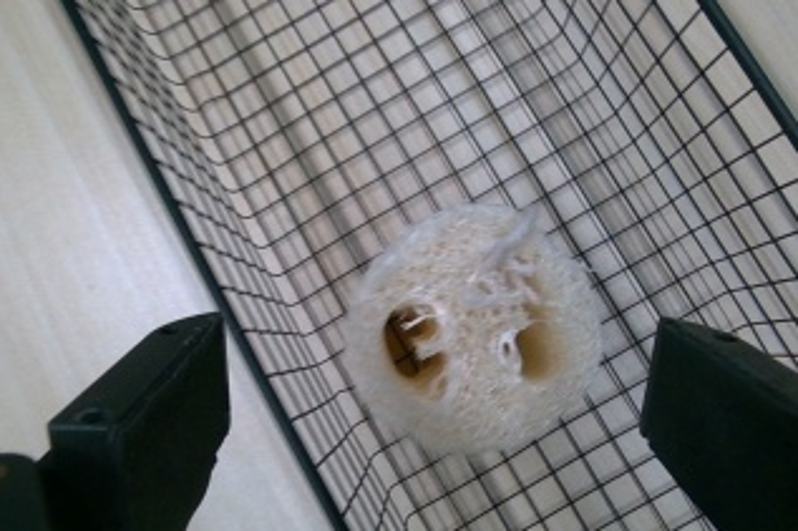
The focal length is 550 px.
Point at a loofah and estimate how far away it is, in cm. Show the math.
Position in the image: (472, 330)
Opposite edges: (365, 404), (578, 262)
Apparent size = sqrt((578 - 365)^2 + (404 - 262)^2) = 256 px
Real size: about 6.3 cm
Distance from the camera = focal length * real size / apparent size = 550 * 6.3 / 256 = 13.5 cm
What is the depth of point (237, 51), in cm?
22.9
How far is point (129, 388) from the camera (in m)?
0.07
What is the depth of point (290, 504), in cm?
21.4
